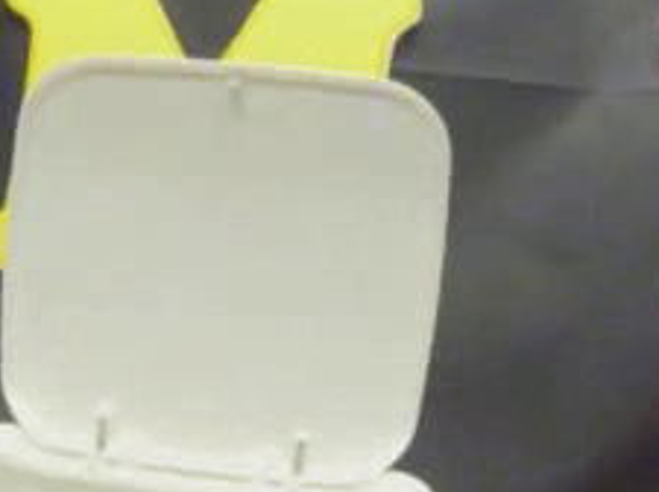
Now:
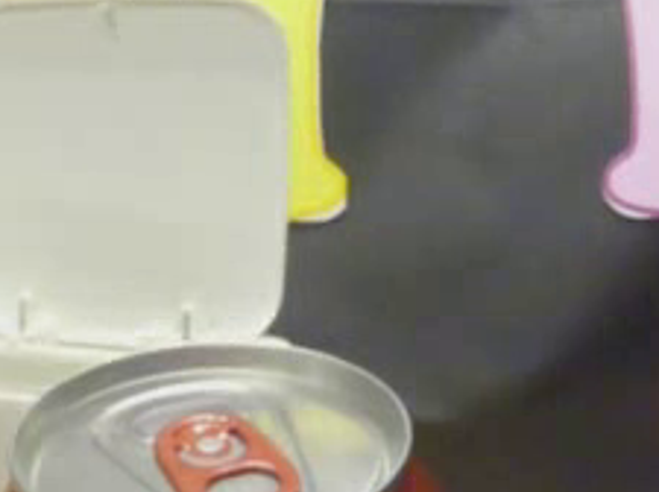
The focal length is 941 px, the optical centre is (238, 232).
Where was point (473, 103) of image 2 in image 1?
[542, 193]
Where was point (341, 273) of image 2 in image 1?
hidden
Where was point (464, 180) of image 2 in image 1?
[529, 273]
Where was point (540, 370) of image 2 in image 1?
[589, 470]
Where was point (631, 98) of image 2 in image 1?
out of view
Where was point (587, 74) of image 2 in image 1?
out of view
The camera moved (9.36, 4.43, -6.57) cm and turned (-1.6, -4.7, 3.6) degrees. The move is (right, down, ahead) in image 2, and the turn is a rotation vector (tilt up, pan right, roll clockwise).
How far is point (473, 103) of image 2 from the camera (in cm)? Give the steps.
In image 1: (542, 193)
Lens distortion: too large to triangulate
Depth ≈ 72.6 cm
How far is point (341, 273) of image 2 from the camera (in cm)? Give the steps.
In image 1: hidden, so can't triangulate
Depth ≈ 74.9 cm
